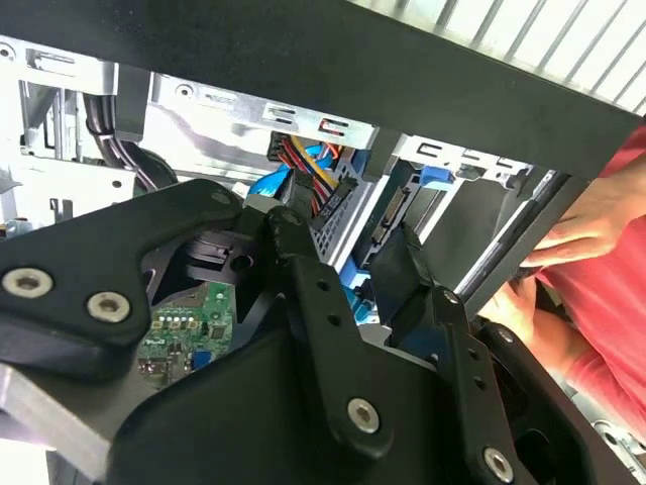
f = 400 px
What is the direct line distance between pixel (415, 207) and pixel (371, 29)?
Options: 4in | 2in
4in
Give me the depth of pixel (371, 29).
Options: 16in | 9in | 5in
5in
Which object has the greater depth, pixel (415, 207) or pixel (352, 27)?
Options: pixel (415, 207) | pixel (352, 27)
pixel (415, 207)
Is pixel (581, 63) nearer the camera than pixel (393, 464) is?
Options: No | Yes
No
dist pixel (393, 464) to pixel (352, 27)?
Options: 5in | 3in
5in
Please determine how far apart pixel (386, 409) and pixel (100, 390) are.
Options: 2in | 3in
2in
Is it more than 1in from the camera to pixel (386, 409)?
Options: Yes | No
Yes
